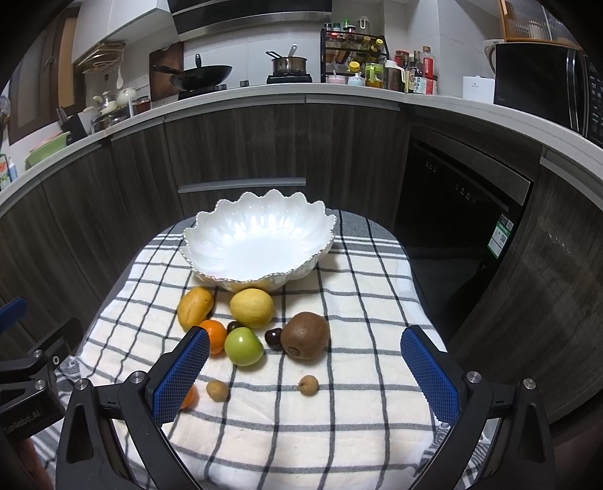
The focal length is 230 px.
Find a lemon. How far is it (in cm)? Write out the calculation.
Location: (252, 307)
Endpoints: (234, 294), (271, 320)
Size in pixels = sqrt((271 - 234)**2 + (320 - 294)**2) = 45 px
Real size ~ 6.0 cm
Depth = focal length * real size / size in pixels = 230 * 6.0 / 45 = 30.7 cm
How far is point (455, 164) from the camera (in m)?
0.48
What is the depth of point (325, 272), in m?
0.41
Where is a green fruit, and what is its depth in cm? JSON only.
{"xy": [244, 346], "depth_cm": 25.0}
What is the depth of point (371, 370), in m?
0.26
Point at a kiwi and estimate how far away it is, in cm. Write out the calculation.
Location: (305, 335)
Endpoints: (289, 355), (323, 317)
Size in pixels = sqrt((323 - 289)**2 + (355 - 317)**2) = 51 px
Real size ~ 6.2 cm
Depth = focal length * real size / size in pixels = 230 * 6.2 / 51 = 28.0 cm
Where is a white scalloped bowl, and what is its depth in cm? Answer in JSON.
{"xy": [260, 241], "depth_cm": 46.9}
